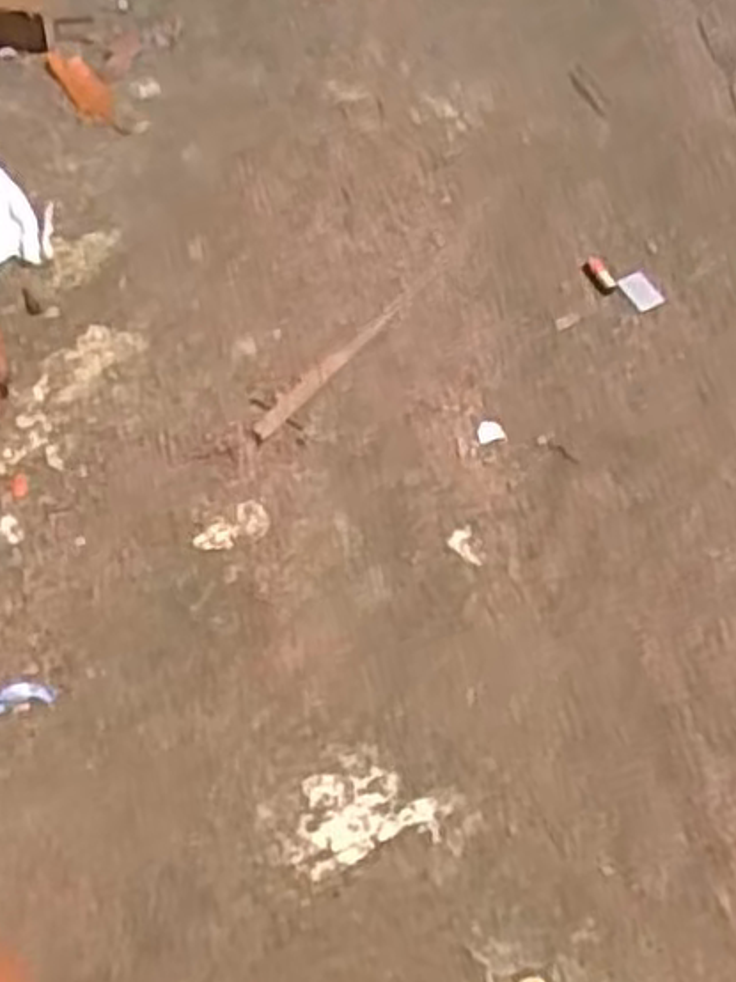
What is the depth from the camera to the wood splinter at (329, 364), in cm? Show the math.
Edges: (253, 440), (398, 299)
Physical span across the line of sight ≈ 13.0 cm
Span in the image = √((398 - 253)² + (440 - 299)²) = 202 px
Focal length ≈ 1230 px
Depth = focal length × physical span / span in the image = 1230 × 13.0 / 202 = 79.2 cm
